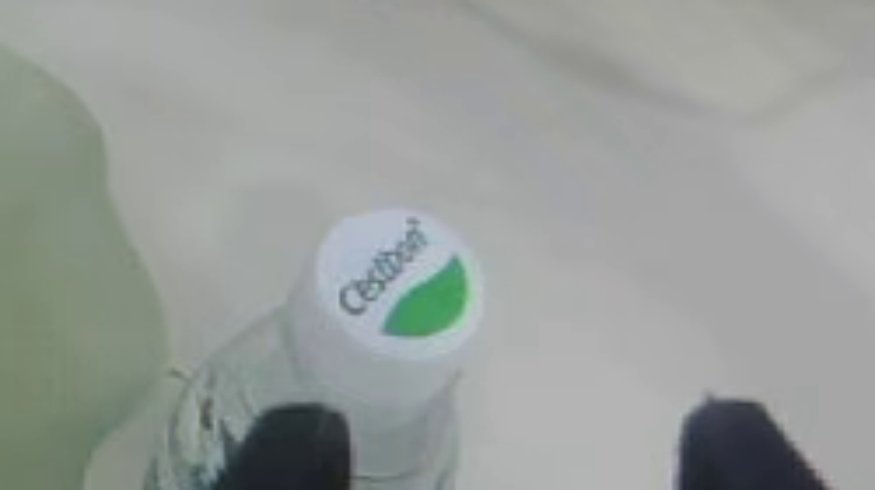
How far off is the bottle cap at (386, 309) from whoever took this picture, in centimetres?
28.6
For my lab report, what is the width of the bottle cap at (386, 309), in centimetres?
3.3
